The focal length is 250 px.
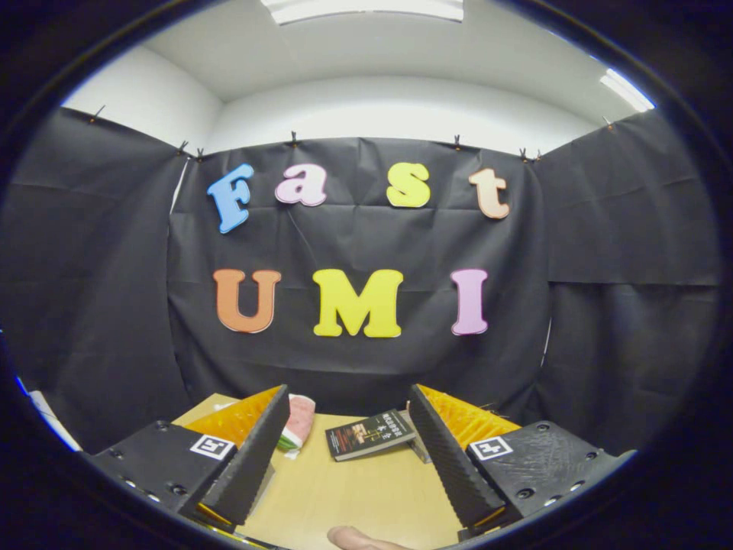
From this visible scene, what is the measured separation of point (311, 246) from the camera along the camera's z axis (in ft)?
3.31

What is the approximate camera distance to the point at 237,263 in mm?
1004

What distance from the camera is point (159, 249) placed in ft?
2.94

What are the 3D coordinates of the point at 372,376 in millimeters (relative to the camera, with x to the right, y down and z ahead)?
(29, 479, 931)

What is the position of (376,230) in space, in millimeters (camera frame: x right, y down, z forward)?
(40, -214, 1014)

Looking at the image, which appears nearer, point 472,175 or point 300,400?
point 300,400

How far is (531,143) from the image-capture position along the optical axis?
110.0 centimetres

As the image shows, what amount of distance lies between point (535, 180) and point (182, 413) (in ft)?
7.94

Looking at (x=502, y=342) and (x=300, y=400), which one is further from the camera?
(x=502, y=342)

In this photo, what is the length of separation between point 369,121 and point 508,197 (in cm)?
88.4

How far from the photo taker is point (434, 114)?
1.14 meters

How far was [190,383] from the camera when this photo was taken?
3.013 ft

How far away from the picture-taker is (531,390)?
2.993 ft

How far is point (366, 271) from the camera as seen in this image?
1.00 meters

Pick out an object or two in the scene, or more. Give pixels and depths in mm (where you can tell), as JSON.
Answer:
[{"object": "light wooden table", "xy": [360, 489]}, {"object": "person", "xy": [356, 538]}, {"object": "dark book", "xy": [370, 435], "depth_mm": 599}]

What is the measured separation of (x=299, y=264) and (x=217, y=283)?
0.42 metres

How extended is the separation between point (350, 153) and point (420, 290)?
0.80 meters
